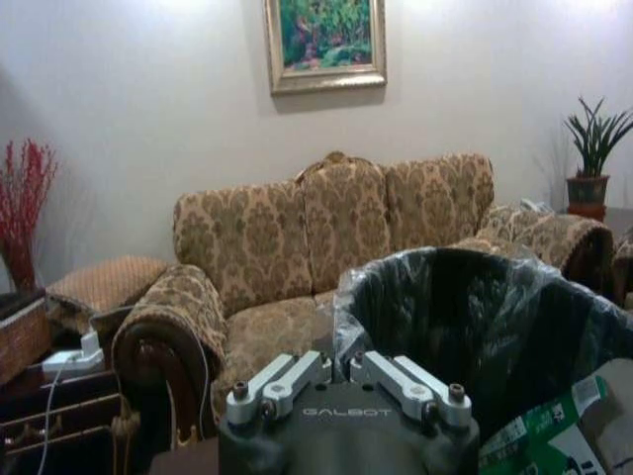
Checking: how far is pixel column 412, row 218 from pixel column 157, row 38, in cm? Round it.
Around 175 centimetres
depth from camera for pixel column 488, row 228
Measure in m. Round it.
Around 2.02 metres
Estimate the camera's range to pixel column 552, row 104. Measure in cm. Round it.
Around 258 centimetres
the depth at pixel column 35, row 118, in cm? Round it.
Around 181 centimetres
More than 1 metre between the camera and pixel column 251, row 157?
Yes
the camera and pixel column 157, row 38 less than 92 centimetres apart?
No
